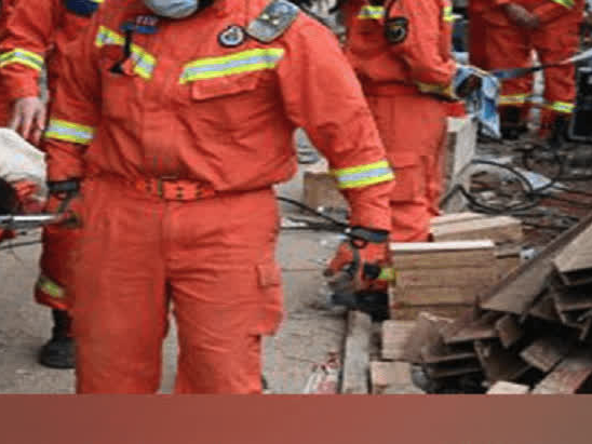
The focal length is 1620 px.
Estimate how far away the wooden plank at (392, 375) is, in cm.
664.1
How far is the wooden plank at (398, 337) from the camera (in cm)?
693.8
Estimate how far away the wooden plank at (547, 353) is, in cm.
622.7
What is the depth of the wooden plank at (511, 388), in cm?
603.1
